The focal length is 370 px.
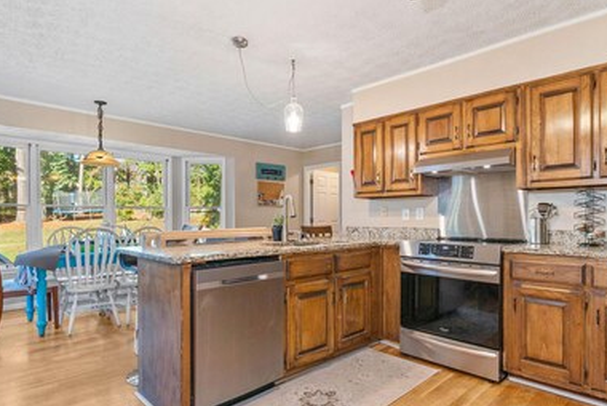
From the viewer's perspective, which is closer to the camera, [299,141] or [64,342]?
[64,342]

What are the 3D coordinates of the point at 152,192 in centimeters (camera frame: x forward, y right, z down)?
(596, -232, -15)

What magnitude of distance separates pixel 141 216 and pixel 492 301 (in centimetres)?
502

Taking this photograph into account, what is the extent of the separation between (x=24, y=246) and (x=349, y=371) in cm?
438

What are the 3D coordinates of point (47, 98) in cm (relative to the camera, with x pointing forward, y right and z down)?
(437, -284, -116)

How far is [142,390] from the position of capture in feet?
7.79

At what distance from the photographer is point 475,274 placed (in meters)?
2.55

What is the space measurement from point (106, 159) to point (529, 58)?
415 cm

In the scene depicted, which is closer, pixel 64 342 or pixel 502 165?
pixel 502 165

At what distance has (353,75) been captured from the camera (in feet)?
11.7

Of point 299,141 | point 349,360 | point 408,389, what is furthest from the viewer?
point 299,141

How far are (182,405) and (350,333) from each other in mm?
1387

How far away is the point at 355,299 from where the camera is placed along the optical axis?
2.98 meters

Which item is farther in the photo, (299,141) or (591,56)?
(299,141)

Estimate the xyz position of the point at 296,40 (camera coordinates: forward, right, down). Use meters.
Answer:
(2.87, -0.04, -1.23)

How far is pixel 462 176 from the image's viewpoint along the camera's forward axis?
328 cm

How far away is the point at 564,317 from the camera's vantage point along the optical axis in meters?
2.21

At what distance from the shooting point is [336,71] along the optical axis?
3.44 m

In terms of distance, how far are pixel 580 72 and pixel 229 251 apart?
8.61 ft

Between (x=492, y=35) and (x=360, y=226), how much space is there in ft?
7.25

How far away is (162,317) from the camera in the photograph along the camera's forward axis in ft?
7.14

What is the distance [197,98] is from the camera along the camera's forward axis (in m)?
4.29

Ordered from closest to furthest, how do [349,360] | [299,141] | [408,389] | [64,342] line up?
[408,389]
[349,360]
[64,342]
[299,141]
